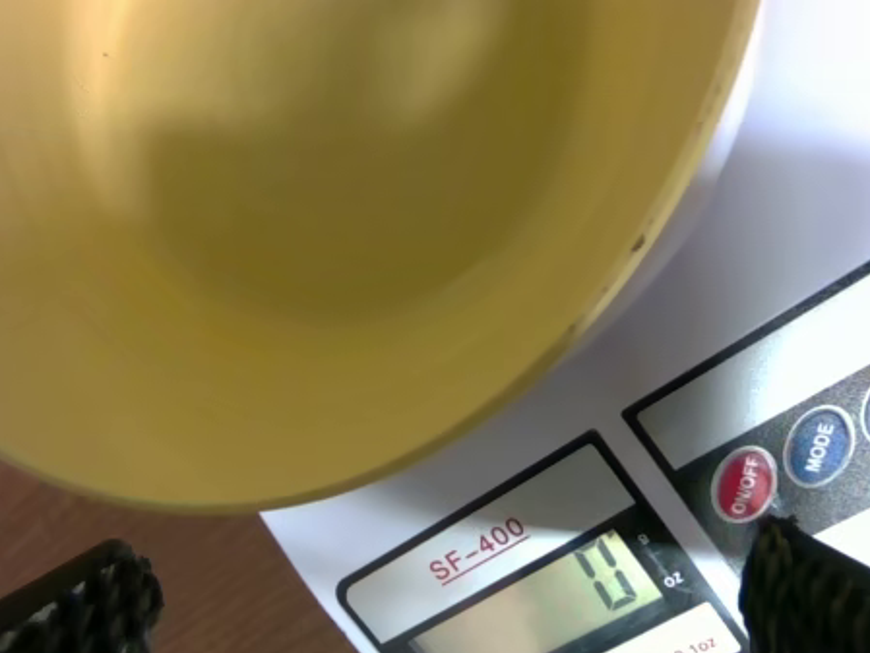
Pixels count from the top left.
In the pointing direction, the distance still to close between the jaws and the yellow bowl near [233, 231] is 0.04 m.
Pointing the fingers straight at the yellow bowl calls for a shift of 0.04 m left and 0.04 m up.
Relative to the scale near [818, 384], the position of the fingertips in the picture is lower.
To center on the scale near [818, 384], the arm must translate right.
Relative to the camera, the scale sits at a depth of 0.11 m.
